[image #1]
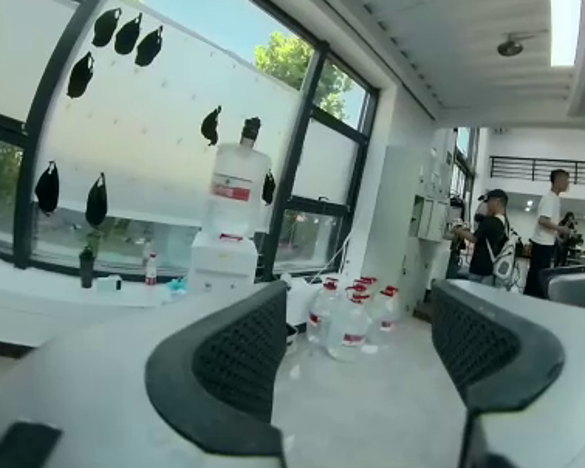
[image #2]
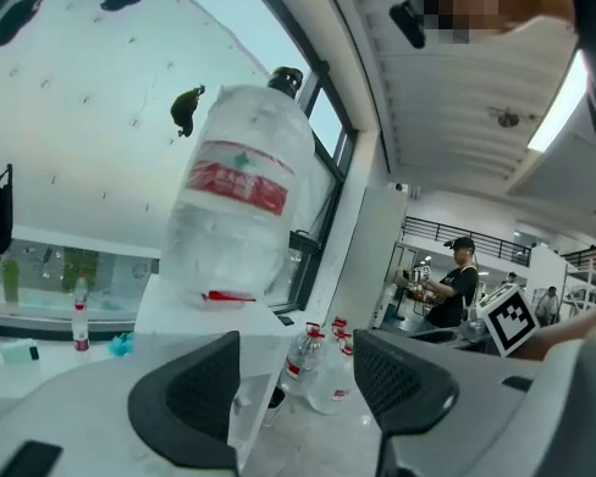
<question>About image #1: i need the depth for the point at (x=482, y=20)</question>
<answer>0.94 m</answer>
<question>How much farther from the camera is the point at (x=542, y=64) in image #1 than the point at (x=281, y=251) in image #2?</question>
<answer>0.59 m</answer>
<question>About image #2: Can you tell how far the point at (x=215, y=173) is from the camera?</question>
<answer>0.29 m</answer>
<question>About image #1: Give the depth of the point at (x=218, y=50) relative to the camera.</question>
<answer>1.36 m</answer>
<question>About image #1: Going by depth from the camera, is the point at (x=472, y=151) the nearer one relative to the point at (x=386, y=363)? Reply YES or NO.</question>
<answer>NO</answer>
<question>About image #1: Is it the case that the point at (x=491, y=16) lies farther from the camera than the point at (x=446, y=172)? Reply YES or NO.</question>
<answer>NO</answer>
